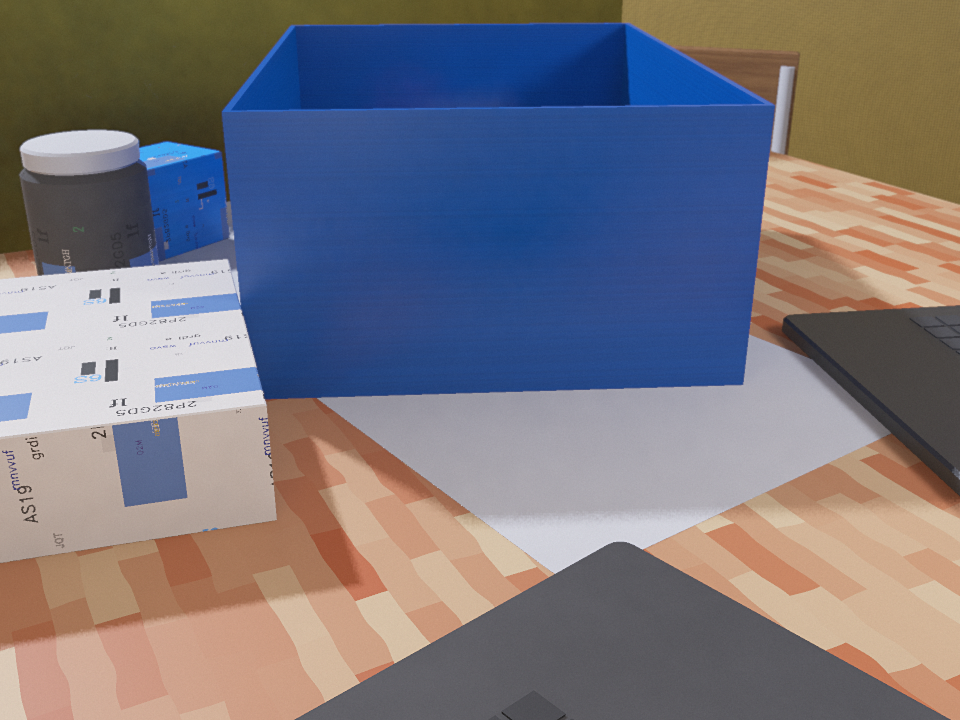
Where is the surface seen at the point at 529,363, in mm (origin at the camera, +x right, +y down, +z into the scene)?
(30, 2, 632)

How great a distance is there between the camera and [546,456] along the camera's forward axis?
56.6 centimetres

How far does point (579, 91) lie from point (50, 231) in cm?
48.0

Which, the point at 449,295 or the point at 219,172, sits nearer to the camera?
the point at 449,295

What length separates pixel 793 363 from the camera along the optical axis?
678 millimetres

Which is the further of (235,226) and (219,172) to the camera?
(219,172)

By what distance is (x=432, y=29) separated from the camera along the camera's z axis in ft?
3.052

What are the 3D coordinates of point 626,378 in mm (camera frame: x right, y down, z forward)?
(89, 11, 641)

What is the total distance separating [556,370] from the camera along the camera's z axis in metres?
0.635

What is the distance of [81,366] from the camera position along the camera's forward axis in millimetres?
520

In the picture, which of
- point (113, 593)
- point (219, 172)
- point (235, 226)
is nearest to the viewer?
point (113, 593)

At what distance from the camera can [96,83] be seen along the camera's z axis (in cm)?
117.7

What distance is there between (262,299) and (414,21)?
0.821 m

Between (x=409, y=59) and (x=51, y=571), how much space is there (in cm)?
60.6

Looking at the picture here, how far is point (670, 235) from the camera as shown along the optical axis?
0.606 m

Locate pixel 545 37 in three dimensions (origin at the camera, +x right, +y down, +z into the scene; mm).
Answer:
(58, -288, 940)

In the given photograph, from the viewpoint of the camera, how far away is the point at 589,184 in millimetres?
590

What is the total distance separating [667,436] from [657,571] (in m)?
0.148

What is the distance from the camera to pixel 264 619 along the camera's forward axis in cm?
43.9

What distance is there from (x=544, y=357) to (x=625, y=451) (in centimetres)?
8.8

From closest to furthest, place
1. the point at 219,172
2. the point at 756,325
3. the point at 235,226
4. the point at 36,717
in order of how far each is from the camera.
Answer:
the point at 36,717 < the point at 235,226 < the point at 756,325 < the point at 219,172

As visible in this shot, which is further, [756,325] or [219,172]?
[219,172]

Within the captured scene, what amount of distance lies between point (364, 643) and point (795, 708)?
16.7 cm
